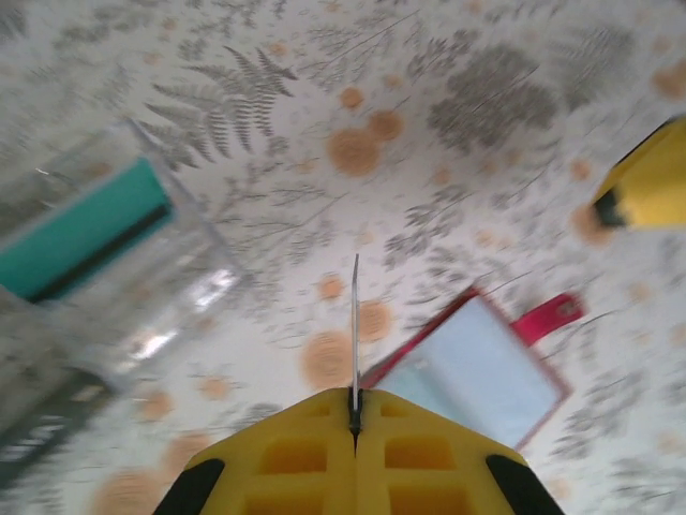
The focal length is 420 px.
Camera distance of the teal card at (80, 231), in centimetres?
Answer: Around 21.1 centimetres
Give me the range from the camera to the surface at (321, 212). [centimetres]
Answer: Around 32.8 centimetres
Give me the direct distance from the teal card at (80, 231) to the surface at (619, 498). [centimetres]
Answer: Around 38.2 centimetres
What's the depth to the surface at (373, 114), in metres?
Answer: Around 0.368 metres
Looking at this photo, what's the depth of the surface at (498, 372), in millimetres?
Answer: Around 299 millimetres
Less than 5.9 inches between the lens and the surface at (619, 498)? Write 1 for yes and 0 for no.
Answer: 0
